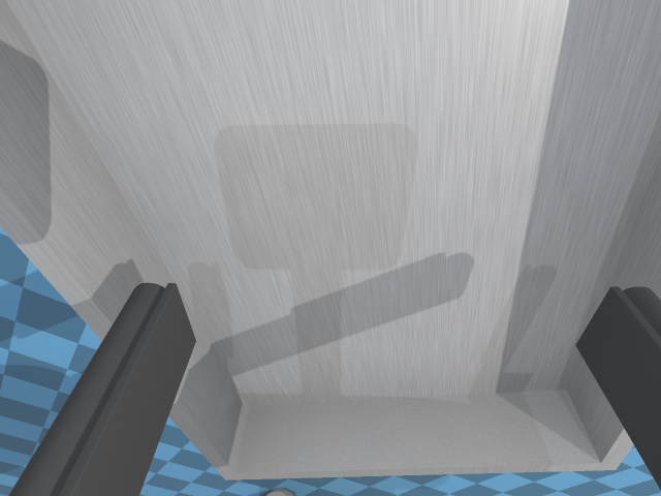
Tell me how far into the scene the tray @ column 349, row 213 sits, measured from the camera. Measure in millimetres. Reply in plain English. I'd estimate 99 millimeters.
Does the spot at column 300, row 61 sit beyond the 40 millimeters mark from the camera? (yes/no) yes
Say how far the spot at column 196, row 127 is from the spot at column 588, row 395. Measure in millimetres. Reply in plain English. Around 148 millimeters, point to point.
